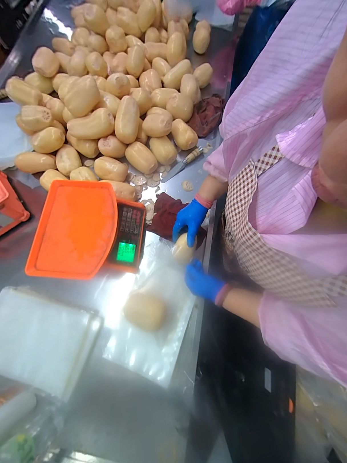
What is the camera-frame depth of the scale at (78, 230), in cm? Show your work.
Edges: (34, 235), (145, 235)
Real span across the view ≈ 35.6 cm
Span in pixels = 145 - 34 = 111 px
Focal length ≈ 170 px
Depth = focal length × real span / span in pixels = 170 × 35.6 / 111 = 54.5 cm
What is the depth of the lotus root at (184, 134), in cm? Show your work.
Edges: (173, 121), (192, 148)
Real span across the view ≈ 13.1 cm
Span in pixels = √((192 - 173)² + (148 - 121)²) = 33 px
Depth = focal length × real span / span in pixels = 170 × 13.1 / 33 = 67.5 cm
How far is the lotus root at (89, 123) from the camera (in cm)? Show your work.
Edges: (70, 134), (113, 117)
Real span across the view ≈ 16.4 cm
Span in pixels = √((113 - 70)² + (134 - 117)²) = 46 px
Depth = focal length × real span / span in pixels = 170 × 16.4 / 46 = 60.6 cm
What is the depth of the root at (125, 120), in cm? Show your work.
Edges: (130, 95), (124, 143)
Real span across the view ≈ 17.5 cm
Span in pixels = √((130 - 124)² + (143 - 95)²) = 48 px
Depth = focal length × real span / span in pixels = 170 × 17.5 / 48 = 62.0 cm
